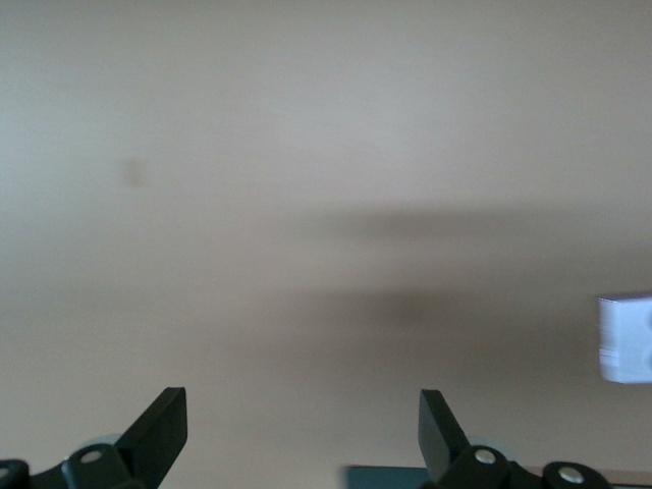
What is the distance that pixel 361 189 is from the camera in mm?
394

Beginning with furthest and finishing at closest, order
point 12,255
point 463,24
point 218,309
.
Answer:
1. point 12,255
2. point 218,309
3. point 463,24

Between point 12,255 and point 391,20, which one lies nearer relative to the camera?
point 391,20

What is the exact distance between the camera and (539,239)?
0.377 meters

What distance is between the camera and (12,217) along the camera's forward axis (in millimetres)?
468

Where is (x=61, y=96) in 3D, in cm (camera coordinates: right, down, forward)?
(-29.0, -16.5, 42.4)

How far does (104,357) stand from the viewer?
0.490m

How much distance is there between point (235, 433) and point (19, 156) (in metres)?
0.411

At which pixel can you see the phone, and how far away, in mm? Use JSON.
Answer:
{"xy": [625, 338], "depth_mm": 379}

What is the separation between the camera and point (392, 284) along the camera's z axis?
16.14 inches

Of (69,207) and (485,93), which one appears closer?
(485,93)

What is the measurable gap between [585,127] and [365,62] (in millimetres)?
207

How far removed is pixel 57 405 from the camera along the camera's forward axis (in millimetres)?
519

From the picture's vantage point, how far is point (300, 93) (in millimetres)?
383

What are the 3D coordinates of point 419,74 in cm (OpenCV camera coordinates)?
(8.3, -16.0, 36.2)

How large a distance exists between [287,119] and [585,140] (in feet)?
0.904

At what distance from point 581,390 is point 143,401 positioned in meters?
0.504

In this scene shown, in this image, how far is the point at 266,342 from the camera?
0.448 meters
